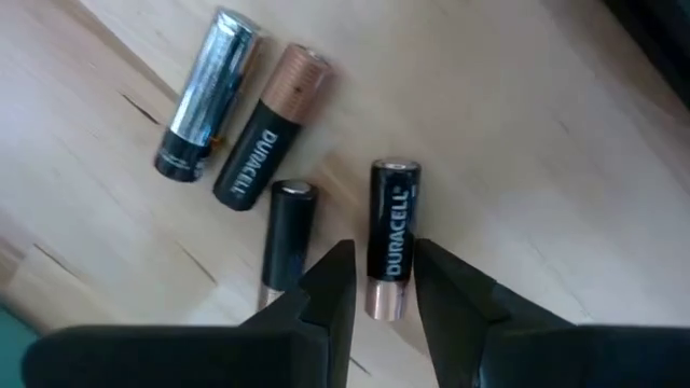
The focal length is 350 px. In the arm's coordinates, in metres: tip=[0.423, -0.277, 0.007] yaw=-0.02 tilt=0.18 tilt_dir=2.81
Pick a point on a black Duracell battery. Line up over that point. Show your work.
Black Duracell battery: pixel (390, 232)
Where the gripper would land: (382, 256)
Gap right in the picture ≈ 0.003 m
Gap up in the picture ≈ 0.012 m
Picture right, in the arm's axes = (cos(yaw), sin(yaw)) = (cos(-0.02), sin(-0.02)) = (1.000, -0.020)
Picture up, in the arm's axes = (-sin(yaw), cos(yaw)) = (0.020, 1.000)
Move = gap right · picture right + gap up · picture up = 0.003 · (1.000, -0.020) + 0.012 · (0.020, 1.000) = (0.003, 0.012) m
Goal = tip + move = (0.423, -0.277) + (0.003, 0.012) = (0.426, -0.265) m
Length of the move = √(0.003² + 0.012²) = 0.012 m
Already lined up (within 0.02 m)? 0.012 < 0.02, so yes
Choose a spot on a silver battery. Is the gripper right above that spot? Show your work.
Silver battery: pixel (207, 95)
Where the gripper would land: (382, 256)
Gap right in the picture ≈ -0.044 m
Gap up in the picture ≈ 0.048 m
Picture right, in the arm's axes = (cos(yaw), sin(yaw)) = (cos(-0.02), sin(-0.02)) = (1.000, -0.020)
Picture up, in the arm's axes = (-sin(yaw), cos(yaw)) = (0.020, 1.000)
Move = gap right · picture right + gap up · picture up = -0.044 · (1.000, -0.020) + 0.048 · (0.020, 1.000) = (-0.043, 0.049) m
Goal = tip + move = (0.423, -0.277) + (-0.043, 0.049) = (0.380, -0.228) m
Length of the move = √((-0.043)² + 0.049²) = 0.065 m
Lined up (within 0.02 m)? 0.065 ≥ 0.02, so no
